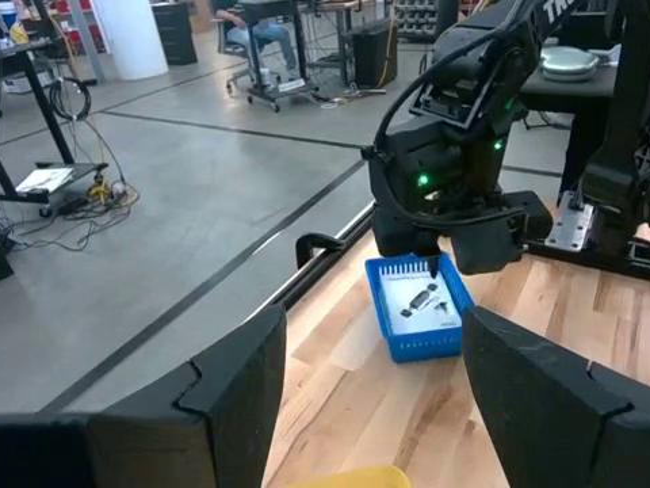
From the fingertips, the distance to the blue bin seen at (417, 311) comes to 44.4 cm.
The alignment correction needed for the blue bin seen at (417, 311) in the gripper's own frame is 8.9 cm to the right and 20.2 cm down.
